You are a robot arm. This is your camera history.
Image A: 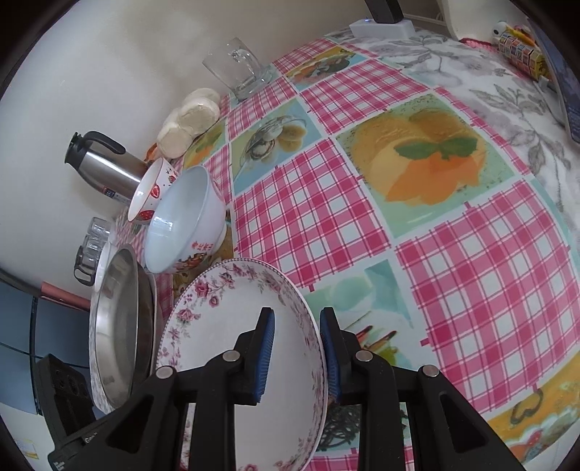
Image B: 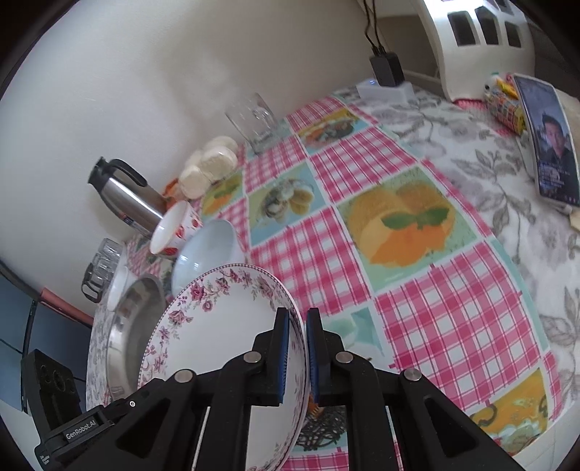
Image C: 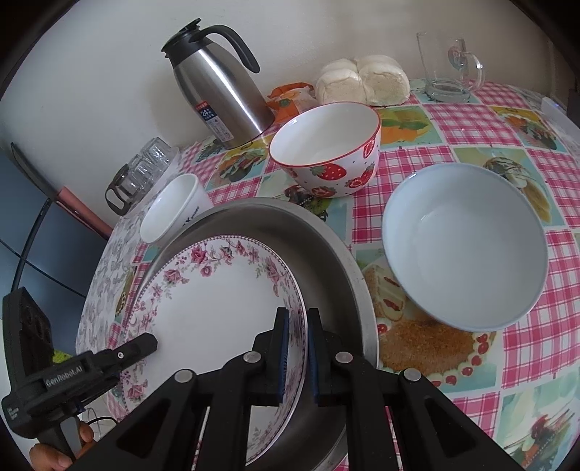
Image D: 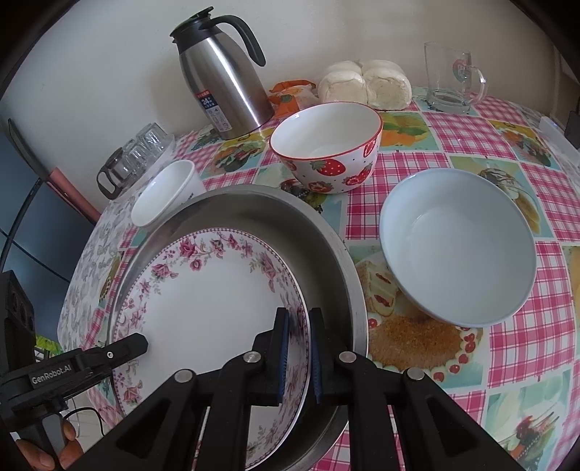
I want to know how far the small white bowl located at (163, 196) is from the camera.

roughly 28.9 cm

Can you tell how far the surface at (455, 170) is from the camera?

roughly 12.5 cm

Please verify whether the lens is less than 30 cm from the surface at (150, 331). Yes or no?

yes

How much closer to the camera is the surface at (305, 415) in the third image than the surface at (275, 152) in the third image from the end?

30.2 cm

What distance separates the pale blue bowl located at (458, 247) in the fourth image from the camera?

roughly 13.0 cm

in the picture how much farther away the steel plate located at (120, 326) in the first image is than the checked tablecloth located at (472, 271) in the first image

roughly 16.2 cm

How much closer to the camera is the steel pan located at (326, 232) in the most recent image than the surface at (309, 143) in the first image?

7.2 cm

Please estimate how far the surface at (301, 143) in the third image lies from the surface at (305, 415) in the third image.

roughly 25.5 cm

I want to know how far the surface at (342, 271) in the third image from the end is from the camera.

roughly 21.1 cm

